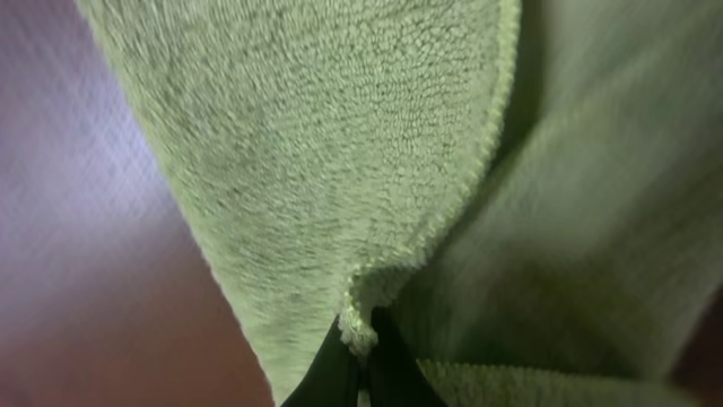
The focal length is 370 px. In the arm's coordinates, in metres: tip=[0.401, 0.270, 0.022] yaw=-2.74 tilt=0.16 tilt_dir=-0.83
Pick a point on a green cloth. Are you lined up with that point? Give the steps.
Green cloth: pixel (320, 106)
Going straight down, the gripper lands at: (362, 280)
Gap right in the image ≈ -0.014 m
Gap up in the image ≈ 0.057 m
Image right, in the arm's axes = (cos(yaw), sin(yaw)) = (cos(-2.74), sin(-2.74)) = (-0.920, -0.391)
Image up, in the arm's axes = (-sin(yaw), cos(yaw)) = (0.391, -0.920)
Move = gap right · image right + gap up · image up = -0.014 · (-0.920, -0.391) + 0.057 · (0.391, -0.920) = (0.035, -0.047) m
Goal = tip + move = (0.401, 0.270) + (0.035, -0.047) = (0.436, 0.223) m
Length of the move = √(0.035² + (-0.047)²) = 0.059 m
Lined up (within 0.02 m)? 0.059 ≥ 0.02, so no
